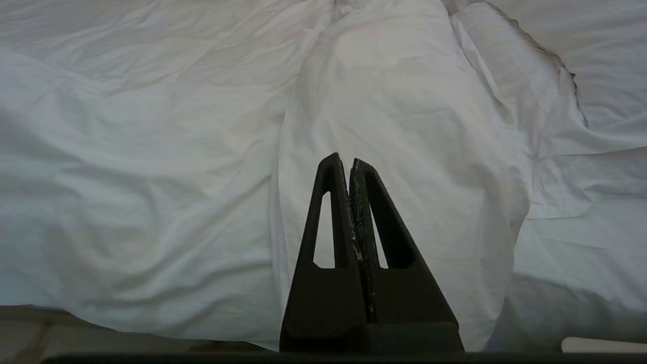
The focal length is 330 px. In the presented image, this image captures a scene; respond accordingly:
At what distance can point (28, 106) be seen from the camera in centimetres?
40.3

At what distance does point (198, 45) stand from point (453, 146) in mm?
708

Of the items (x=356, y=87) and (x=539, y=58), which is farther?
(x=539, y=58)

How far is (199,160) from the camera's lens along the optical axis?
0.440 m

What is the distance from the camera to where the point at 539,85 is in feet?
1.824

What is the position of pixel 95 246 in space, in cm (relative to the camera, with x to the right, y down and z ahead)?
(-27.5, 7.5, 38.8)

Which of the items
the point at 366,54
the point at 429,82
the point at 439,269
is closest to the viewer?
the point at 439,269

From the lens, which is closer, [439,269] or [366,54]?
[439,269]

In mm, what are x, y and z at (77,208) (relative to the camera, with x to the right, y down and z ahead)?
(-299, 28, 390)

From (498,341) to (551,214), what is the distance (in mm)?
205

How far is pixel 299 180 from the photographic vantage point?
393 millimetres

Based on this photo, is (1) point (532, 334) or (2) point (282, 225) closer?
(2) point (282, 225)

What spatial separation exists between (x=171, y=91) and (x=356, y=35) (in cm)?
34.1

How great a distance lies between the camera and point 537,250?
0.430 m

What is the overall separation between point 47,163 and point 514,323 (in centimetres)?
64.9

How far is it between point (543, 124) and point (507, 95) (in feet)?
0.409

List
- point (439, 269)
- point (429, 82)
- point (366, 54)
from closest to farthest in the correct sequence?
point (439, 269)
point (429, 82)
point (366, 54)

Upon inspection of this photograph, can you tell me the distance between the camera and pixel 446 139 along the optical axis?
39.6 cm

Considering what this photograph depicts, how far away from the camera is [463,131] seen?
15.45 inches

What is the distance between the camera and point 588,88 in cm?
47.4

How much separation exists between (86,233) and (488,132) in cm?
49.8

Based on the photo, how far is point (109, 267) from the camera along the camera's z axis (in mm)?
385

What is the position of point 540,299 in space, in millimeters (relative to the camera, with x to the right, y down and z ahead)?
(287, 153, 432)
